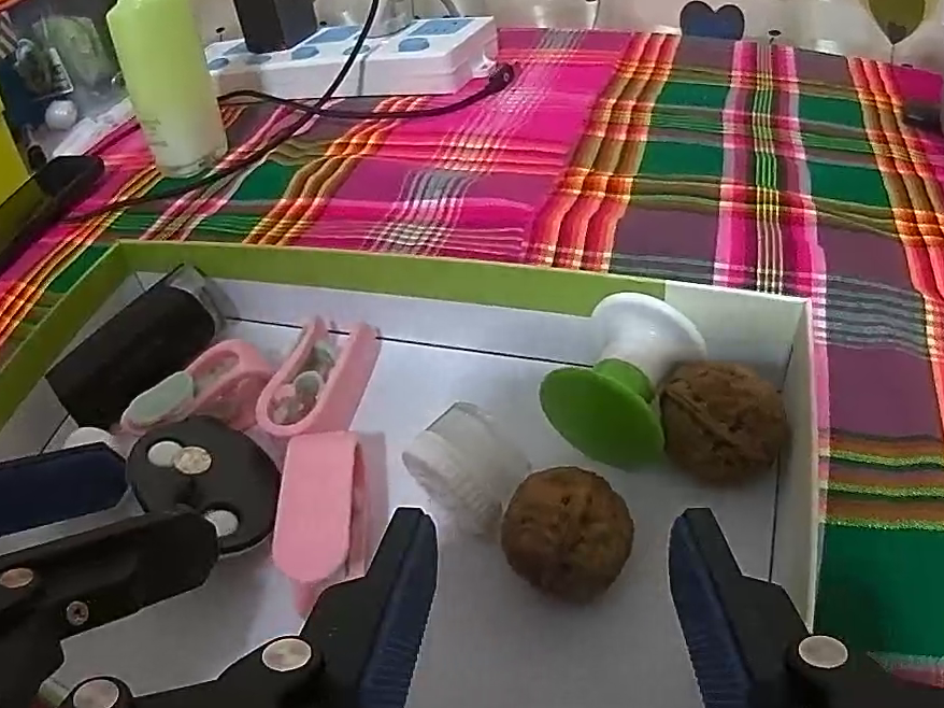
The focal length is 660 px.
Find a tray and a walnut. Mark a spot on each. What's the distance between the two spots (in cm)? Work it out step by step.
Tray: at (800, 393), depth ≈ 14.4 cm
Walnut: at (569, 527), depth ≈ 13.4 cm
Offset across the image ≈ 6.0 cm
Depth offset = 14.4 − 13.4 = 1.0 cm
Total distance = √(offset across the image² + depth offset²) = √(6.0² + 1.0²) = 6.1 cm
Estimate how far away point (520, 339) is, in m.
0.191
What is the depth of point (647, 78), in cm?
35.3
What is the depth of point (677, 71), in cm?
35.8
